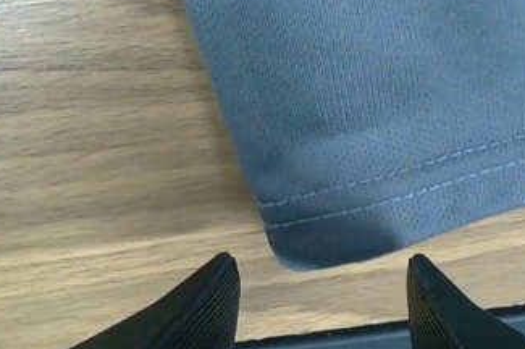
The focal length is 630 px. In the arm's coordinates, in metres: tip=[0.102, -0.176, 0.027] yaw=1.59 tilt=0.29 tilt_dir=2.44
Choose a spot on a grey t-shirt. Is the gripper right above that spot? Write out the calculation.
Grey t-shirt: at (472, 7)
Where the gripper would land: (312, 242)
Error right in the image ≈ 0.038 m
Error up in the image ≈ 0.054 m
Image right, in the arm's axes = (cos(yaw), sin(yaw)) = (cos(1.59), sin(1.59)) = (-0.019, 1.000)
Image up, in the arm's axes = (-sin(yaw), cos(yaw)) = (-1.000, -0.019)
Move = error right × image right + error up × image up = 0.038 × (-0.019, 1.000) + 0.054 × (-1.000, -0.019) = (-0.055, 0.037) m
New position = tip + move = (0.102, -0.176) + (-0.055, 0.037) = (0.047, -0.139) m
Distance to move = √((-0.055)² + 0.037²) = 0.066 m
Lined up (within 0.02 m)? 0.066 ≥ 0.02, so no
